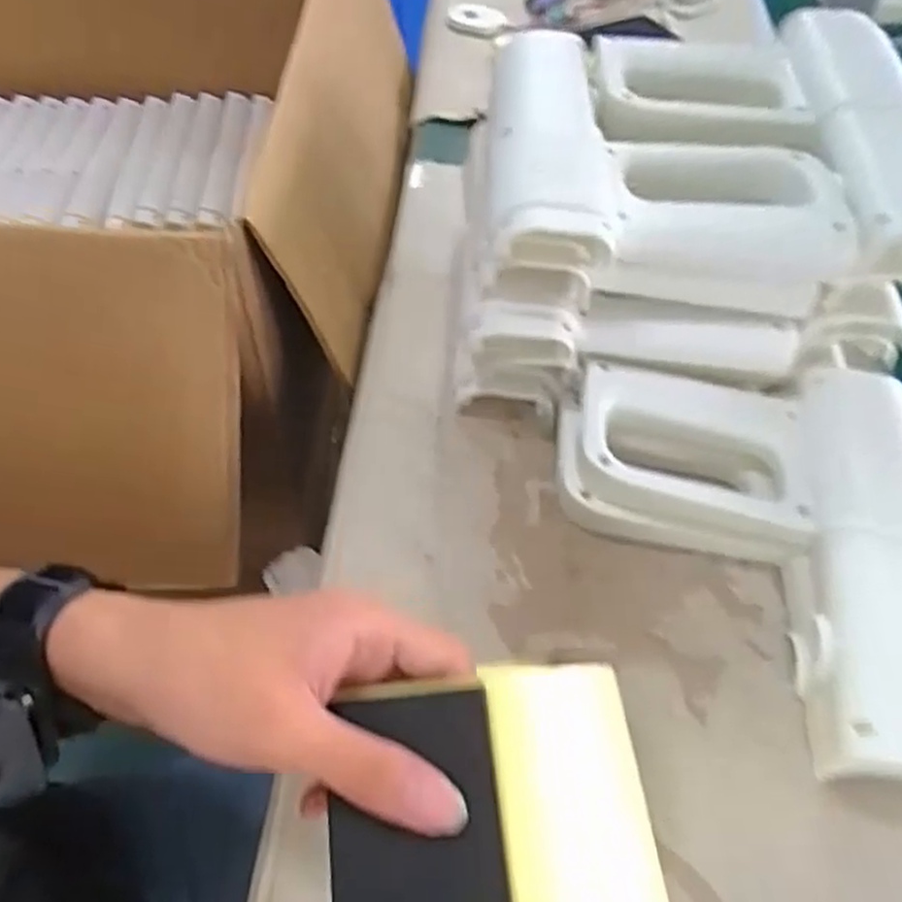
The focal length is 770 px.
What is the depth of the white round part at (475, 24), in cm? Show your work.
Edges: (446, 13), (512, 28)
Physical span ≈ 7.0 cm
Apparent span = √((512 - 446)² + (28 - 13)²) = 68 px
Distance = focal length · physical span / apparent span = 770 · 7.0 / 68 = 79.3 cm
